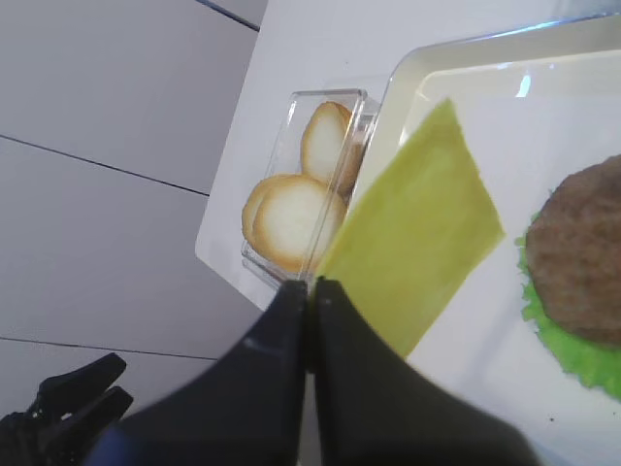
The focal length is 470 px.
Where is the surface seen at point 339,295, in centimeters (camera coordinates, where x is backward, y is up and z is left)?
(-10.7, -1.8, -0.6)

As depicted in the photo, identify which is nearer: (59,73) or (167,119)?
(59,73)

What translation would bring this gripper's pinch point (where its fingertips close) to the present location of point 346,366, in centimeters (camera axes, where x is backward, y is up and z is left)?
(4.6, 0.1, -0.6)

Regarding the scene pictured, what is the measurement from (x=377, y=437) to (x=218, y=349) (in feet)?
4.083

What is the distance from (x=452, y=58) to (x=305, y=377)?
1.111ft

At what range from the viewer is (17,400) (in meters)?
1.027

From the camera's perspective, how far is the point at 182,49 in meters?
1.052

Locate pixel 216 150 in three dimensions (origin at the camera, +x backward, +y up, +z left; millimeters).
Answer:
(-1137, 161, 231)

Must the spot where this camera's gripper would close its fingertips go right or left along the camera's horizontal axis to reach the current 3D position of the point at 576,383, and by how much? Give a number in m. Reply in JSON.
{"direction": "right", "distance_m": 0.139}

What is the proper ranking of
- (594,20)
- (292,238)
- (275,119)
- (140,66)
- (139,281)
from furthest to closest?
(139,281) > (140,66) > (275,119) > (292,238) > (594,20)

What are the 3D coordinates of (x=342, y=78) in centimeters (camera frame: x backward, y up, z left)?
(-53.6, 15.8, -3.2)

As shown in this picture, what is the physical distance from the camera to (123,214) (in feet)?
3.473

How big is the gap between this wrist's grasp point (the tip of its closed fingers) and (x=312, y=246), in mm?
291

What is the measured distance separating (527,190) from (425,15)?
0.221 meters

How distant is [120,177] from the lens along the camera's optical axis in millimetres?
1043

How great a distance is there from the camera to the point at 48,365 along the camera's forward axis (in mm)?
1042

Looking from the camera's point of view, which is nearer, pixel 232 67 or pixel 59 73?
pixel 59 73

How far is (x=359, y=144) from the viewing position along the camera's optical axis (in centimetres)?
42.2

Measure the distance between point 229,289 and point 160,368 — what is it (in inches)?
9.78

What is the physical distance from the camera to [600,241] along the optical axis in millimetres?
220

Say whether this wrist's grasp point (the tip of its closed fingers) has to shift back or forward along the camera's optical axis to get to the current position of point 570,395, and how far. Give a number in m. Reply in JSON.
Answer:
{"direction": "forward", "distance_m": 0.130}

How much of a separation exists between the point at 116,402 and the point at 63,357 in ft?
2.446

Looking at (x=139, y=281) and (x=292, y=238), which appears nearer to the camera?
(x=292, y=238)

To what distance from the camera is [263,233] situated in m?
0.454

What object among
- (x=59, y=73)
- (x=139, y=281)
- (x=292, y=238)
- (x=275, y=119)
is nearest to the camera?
(x=292, y=238)

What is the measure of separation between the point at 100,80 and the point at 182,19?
0.220m

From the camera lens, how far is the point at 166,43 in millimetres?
1033
